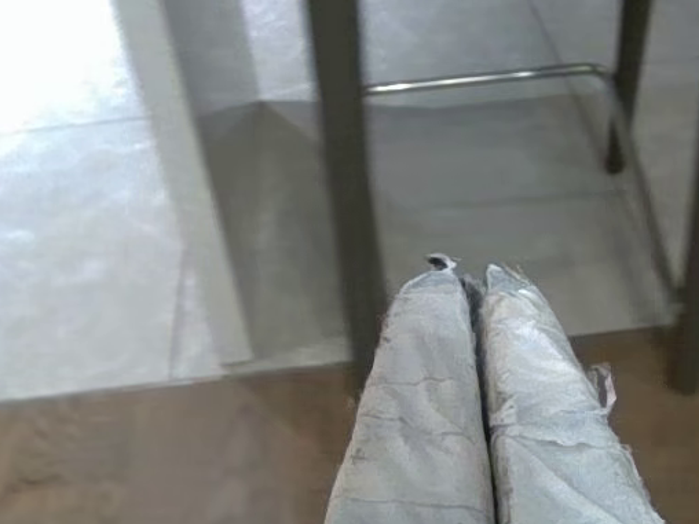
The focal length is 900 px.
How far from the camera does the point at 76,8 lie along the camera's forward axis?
1847 mm

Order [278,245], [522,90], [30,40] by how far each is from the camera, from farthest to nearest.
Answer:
[30,40] → [522,90] → [278,245]

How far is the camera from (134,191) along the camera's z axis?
4.418ft

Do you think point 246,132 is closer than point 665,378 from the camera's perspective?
No

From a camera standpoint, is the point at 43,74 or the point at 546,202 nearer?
the point at 546,202

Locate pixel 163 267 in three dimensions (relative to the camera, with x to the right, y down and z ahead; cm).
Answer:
(-25.0, 0.9, 120.7)

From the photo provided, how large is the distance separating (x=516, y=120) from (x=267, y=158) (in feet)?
1.282

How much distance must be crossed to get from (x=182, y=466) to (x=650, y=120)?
2.902ft

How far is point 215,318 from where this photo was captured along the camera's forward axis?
1.015 metres

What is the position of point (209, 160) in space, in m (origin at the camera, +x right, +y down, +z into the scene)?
(-0.142, -0.103, 0.927)

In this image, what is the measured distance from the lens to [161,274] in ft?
3.928

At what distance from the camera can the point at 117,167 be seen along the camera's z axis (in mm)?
1401

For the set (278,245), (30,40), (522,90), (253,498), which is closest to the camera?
(253,498)

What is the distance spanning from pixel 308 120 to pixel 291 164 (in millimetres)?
124

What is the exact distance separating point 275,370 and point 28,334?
0.335 m

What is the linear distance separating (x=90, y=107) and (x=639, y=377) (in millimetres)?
1026

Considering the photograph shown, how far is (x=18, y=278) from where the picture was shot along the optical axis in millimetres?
1221

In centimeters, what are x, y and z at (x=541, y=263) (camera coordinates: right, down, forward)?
(24.8, 0.2, 114.1)

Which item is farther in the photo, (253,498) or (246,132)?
(246,132)

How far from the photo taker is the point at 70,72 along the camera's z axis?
5.415ft

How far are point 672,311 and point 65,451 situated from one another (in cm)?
72.7

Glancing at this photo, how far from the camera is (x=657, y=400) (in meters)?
0.956

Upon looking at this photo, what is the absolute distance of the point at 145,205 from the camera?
1320mm
